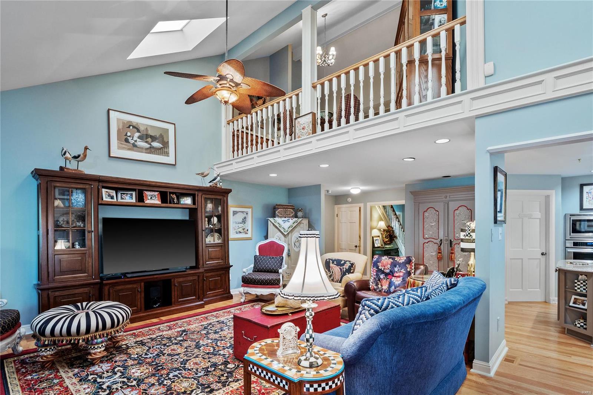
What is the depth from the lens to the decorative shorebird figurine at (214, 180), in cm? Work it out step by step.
Edges: (214, 169), (214, 187)
Physical span across the line of sight: about 33.8 cm
Apparent span = 187 - 169 = 18 px
Focal length: about 260 px
Depth = focal length * physical span / apparent span = 260 * 33.8 / 18 = 488.2 cm
